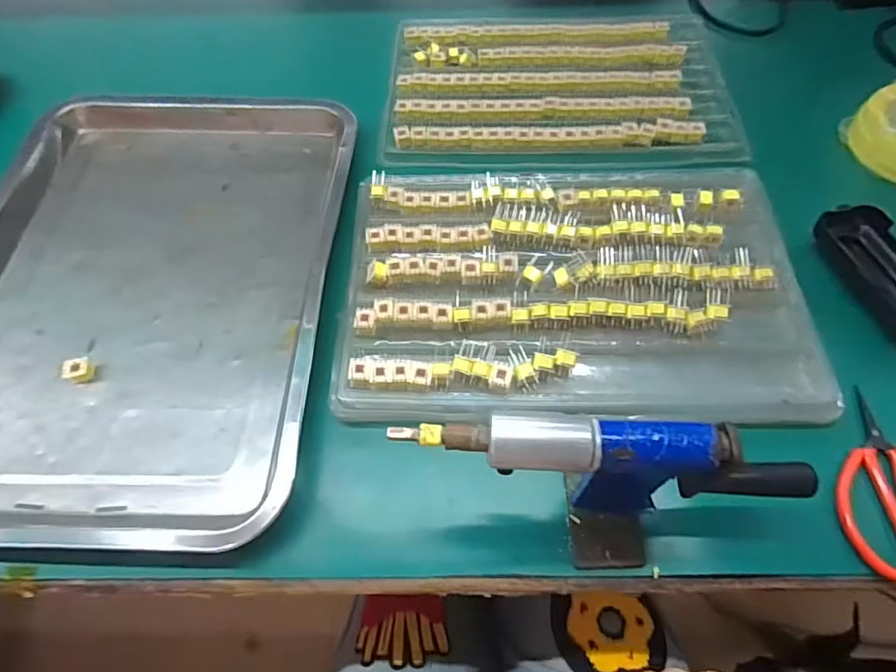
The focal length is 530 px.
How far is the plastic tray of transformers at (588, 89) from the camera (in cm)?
51.4
